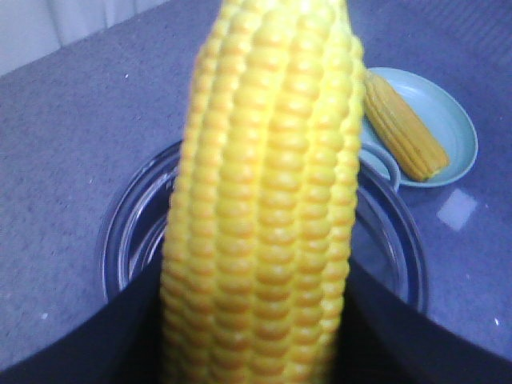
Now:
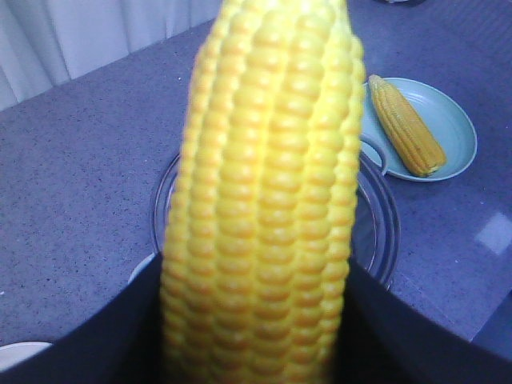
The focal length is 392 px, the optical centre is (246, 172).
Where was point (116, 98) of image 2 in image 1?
[47, 104]
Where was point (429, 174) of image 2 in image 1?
[430, 179]
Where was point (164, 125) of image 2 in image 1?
[111, 135]
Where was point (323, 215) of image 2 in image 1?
moved
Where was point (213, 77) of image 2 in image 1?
moved
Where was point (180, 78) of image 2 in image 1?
[128, 75]
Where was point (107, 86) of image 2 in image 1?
[34, 89]
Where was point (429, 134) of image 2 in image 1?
[427, 131]
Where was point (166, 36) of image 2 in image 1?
[107, 25]
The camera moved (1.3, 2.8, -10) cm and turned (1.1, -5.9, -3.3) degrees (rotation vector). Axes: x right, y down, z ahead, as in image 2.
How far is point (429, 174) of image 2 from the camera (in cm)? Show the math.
Match in image 1: (430, 179)
Lens distortion: small
With the camera's turn undone = (430, 179) rotated by (-1.1, 5.9, 3.3) degrees = (481, 200)
Shift in x = 481 - 429 = 52 px
Pixels from centre = 481 - 246 = 235 px
Depth = (focal length * move right - pixels from centre * move ahead) / shift = (392 * 1.3 - 235 * (-10)) / 52 = (509.6 - (-2350)) / 52 = 2859.6 / 52 = 55.0 cm
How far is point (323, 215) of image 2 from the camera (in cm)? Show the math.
Match in image 1: it moved, so can't triangulate
Estimated depth ≈ 8.9 cm
